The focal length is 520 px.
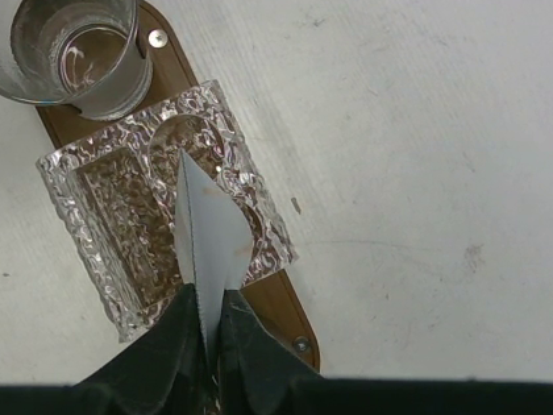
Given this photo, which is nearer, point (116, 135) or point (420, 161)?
point (116, 135)

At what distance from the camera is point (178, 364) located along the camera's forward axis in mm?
86

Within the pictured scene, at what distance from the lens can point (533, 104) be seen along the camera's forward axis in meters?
0.379

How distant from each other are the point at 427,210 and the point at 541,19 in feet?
0.494

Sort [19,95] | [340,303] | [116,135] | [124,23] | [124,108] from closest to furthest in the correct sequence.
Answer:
[19,95] → [116,135] → [124,23] → [124,108] → [340,303]

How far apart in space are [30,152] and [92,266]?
0.474 ft

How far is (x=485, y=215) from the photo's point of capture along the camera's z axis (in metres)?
0.377

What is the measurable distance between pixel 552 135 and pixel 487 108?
0.049m

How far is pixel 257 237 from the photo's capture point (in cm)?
25.6

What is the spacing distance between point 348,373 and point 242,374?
307 mm

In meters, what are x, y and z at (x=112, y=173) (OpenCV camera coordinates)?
(-0.080, -0.017, 0.249)

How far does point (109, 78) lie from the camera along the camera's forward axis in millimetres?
232

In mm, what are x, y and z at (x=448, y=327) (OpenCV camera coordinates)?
(120, 85, 375)

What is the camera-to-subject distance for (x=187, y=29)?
1.164ft

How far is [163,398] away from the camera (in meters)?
0.067

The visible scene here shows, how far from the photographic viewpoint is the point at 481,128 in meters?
0.375

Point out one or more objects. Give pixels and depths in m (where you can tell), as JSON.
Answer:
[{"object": "tray", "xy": [278, 304], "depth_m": 0.341}, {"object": "toothpaste", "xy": [203, 229]}, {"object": "holder", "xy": [104, 229], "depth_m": 0.251}]
